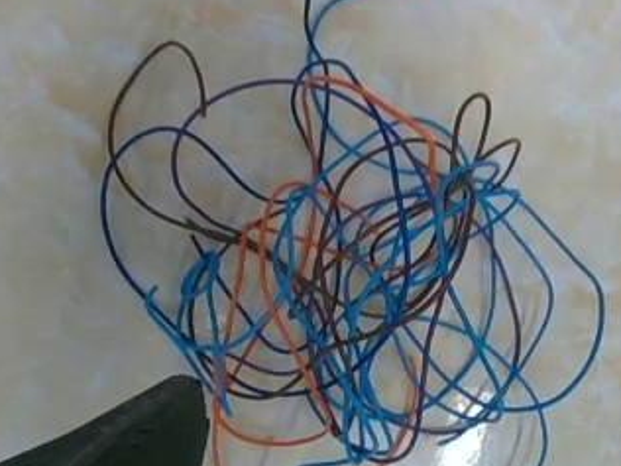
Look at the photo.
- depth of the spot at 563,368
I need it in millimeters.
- 332 millimeters
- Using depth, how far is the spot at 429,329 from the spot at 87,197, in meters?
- 0.145 meters
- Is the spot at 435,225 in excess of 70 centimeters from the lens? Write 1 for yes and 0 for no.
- 0
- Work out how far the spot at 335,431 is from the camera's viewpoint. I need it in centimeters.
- 30.4 centimeters
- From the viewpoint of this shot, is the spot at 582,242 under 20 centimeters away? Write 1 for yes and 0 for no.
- 0
